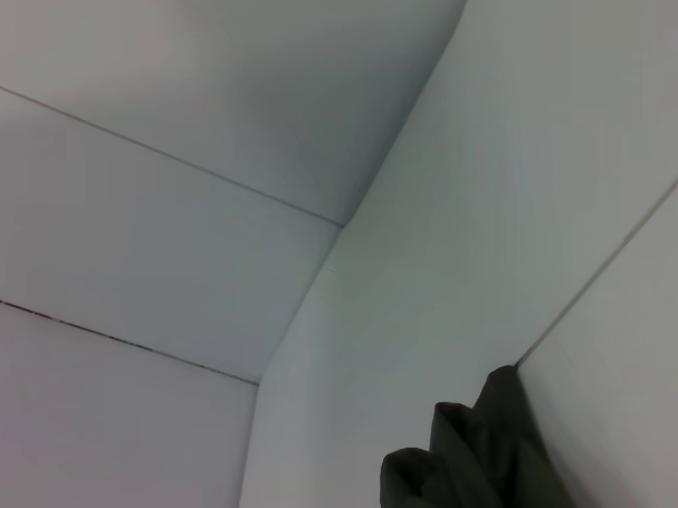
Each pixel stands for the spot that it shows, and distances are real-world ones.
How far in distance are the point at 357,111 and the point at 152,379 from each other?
598 millimetres

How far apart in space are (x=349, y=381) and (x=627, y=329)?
0.462 m

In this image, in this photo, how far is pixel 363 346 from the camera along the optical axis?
0.789m

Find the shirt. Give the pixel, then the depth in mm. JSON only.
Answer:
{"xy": [480, 461], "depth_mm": 420}

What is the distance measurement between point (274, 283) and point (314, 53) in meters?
0.407

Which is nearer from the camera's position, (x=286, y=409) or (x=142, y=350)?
(x=286, y=409)

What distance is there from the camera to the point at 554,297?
44.3 centimetres

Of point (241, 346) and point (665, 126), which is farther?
point (241, 346)

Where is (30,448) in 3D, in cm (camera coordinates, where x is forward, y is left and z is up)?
(102.5, 46.1, -29.1)

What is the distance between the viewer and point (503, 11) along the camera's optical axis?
754 mm

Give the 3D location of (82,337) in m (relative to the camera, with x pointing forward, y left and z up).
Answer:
(1.185, 0.445, -0.145)

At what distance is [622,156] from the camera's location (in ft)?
1.408

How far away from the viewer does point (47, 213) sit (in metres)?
1.053

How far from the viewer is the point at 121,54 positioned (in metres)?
0.913

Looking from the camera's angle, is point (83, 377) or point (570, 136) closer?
point (570, 136)

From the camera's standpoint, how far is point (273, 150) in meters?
1.008

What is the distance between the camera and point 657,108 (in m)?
0.414

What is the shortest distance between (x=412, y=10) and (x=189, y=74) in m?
0.315
